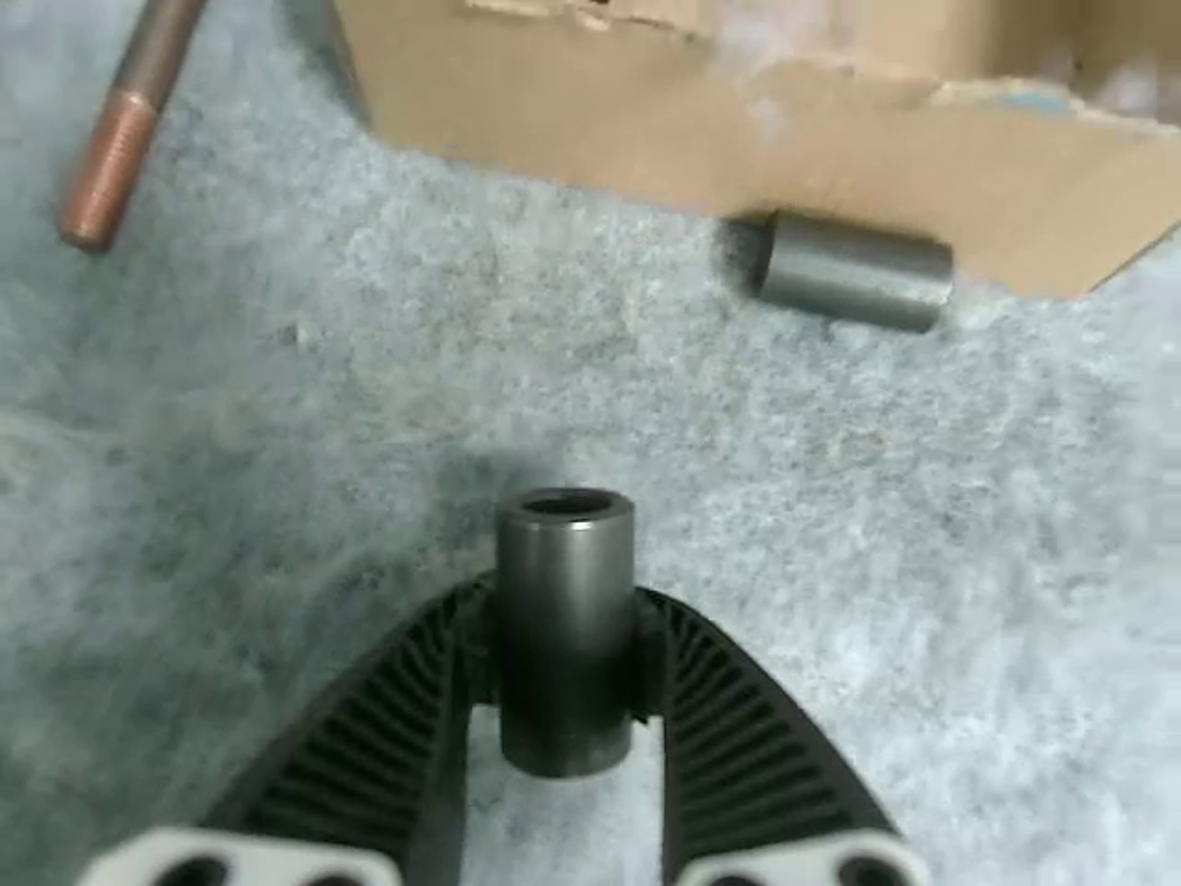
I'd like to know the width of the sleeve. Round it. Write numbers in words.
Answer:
two centimetres
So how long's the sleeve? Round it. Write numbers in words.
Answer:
four centimetres
